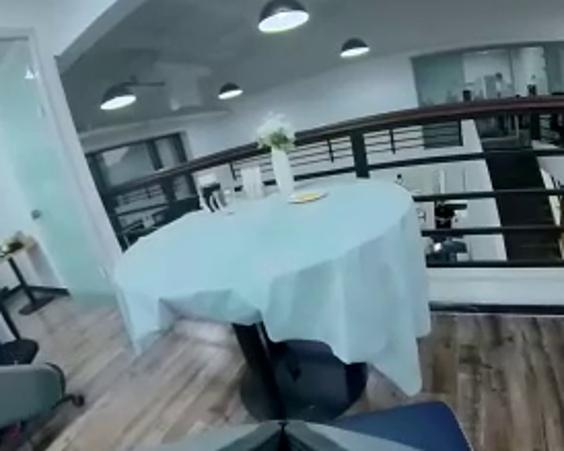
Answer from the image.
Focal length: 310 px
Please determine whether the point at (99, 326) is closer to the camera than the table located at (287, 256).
No
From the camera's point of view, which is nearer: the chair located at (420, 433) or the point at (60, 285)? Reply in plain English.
Between the point at (60, 285) and the chair located at (420, 433), the nearer to the camera turns out to be the chair located at (420, 433).
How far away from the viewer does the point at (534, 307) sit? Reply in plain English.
The distance from the camera to the point at (534, 307) comes out to 1.21 metres.
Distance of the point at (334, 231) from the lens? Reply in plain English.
The point at (334, 231) sits 0.74 metres from the camera.
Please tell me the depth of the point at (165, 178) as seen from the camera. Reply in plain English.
Measured from the camera, the point at (165, 178) is 2.11 metres away.
